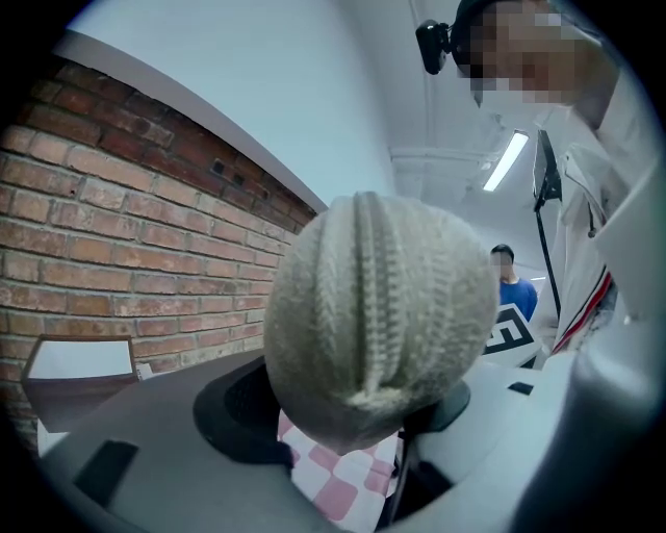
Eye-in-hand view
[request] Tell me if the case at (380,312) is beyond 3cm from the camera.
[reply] yes
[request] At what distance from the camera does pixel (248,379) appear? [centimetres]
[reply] Its depth is about 6.2cm.
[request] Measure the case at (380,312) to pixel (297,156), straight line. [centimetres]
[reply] Somewhere around 55.6cm.
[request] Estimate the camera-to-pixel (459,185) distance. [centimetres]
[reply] 200.4cm, roughly.
